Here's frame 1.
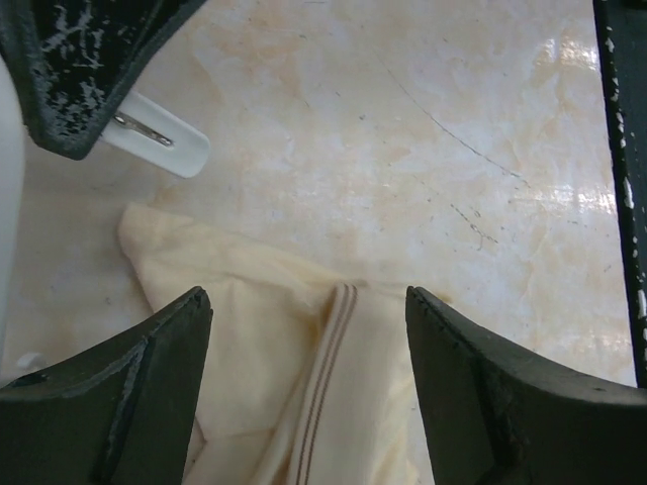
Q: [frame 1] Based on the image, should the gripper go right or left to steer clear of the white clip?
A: Right
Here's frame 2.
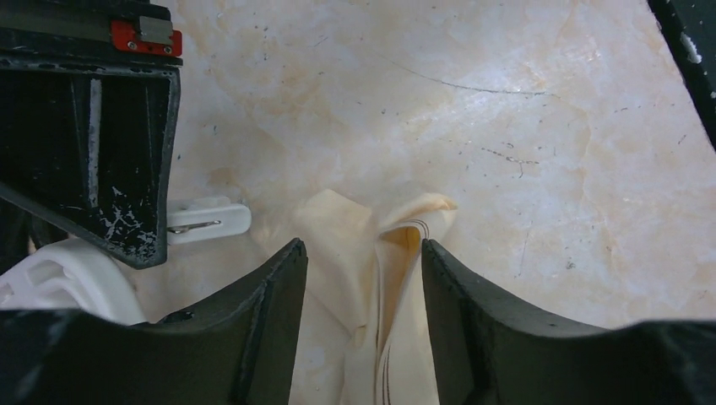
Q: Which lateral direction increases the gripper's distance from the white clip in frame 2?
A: Right
